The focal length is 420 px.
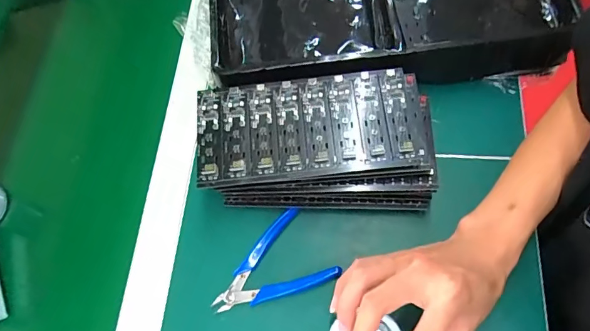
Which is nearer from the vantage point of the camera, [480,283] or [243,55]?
[480,283]

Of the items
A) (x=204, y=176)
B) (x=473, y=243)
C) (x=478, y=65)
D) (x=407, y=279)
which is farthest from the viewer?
(x=478, y=65)

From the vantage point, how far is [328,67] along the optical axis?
0.401 meters

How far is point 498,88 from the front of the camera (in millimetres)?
444

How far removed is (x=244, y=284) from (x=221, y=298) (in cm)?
2.4

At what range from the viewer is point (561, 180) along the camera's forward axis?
0.328 metres

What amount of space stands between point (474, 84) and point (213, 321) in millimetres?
365

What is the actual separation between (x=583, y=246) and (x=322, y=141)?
227 millimetres

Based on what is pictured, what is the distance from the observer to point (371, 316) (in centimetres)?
28.3

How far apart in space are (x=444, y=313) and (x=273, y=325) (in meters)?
0.171

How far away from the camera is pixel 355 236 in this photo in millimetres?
401

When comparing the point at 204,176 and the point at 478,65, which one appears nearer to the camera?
the point at 204,176

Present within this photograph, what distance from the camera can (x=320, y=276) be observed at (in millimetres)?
381

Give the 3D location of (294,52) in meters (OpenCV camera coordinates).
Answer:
(-0.001, -0.123, 0.460)

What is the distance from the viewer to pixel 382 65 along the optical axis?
401 millimetres

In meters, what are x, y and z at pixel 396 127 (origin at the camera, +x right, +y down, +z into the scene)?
(0.092, -0.035, 0.376)

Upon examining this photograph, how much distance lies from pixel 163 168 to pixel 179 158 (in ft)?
0.097

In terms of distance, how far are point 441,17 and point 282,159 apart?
235mm

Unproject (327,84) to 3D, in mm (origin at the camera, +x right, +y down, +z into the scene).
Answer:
(31, -77, 398)

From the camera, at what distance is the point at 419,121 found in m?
0.386

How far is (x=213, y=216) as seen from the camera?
40.7 centimetres

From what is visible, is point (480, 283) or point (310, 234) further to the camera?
point (310, 234)

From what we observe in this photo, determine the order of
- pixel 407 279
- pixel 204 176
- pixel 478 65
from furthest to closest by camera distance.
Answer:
1. pixel 478 65
2. pixel 204 176
3. pixel 407 279
